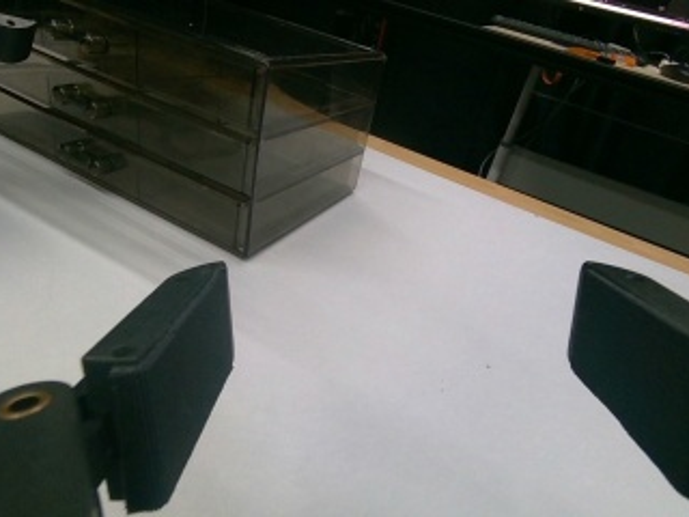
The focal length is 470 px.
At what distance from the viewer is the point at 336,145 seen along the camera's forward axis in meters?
0.297

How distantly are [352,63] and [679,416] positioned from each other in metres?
0.243

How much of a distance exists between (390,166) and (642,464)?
303 mm

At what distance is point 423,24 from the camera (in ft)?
3.515

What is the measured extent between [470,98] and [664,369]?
1722mm

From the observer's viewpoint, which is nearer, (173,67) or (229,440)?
(229,440)

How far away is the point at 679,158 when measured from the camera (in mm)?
1467

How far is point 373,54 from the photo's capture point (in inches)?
11.35

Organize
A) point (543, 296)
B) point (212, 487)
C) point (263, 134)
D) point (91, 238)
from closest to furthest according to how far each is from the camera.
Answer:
point (212, 487) → point (263, 134) → point (91, 238) → point (543, 296)

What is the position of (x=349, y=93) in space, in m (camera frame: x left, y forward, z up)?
(-0.004, 0.282, 0.099)

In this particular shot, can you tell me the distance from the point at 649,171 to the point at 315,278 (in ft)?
5.460

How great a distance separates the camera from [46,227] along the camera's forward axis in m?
0.247

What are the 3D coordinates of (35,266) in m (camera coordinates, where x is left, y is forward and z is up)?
(0.142, 0.220, -0.003)

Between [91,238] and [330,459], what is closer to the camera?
[330,459]

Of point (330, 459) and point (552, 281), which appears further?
point (552, 281)

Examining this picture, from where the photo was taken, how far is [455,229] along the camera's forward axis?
0.345m

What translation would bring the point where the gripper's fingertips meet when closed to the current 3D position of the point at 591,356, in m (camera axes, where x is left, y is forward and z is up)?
(-0.035, -0.023, -0.013)

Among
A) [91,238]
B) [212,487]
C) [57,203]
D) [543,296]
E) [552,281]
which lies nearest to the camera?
[212,487]

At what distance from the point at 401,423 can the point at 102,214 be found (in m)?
0.200

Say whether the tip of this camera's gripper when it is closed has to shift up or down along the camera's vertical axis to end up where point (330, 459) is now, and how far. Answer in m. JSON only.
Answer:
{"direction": "down", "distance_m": 0.065}

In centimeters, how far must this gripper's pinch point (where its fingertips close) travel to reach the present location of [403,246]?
19.8

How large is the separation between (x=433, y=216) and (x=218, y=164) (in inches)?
6.98

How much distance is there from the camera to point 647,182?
153.8 centimetres

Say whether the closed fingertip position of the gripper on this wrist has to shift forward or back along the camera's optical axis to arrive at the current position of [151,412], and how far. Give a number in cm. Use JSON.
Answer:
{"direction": "back", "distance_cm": 4.9}

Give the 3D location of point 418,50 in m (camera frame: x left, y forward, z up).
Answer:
(-0.271, 1.688, 0.756)

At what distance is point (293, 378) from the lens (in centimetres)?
19.4

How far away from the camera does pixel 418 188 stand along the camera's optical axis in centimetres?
39.8
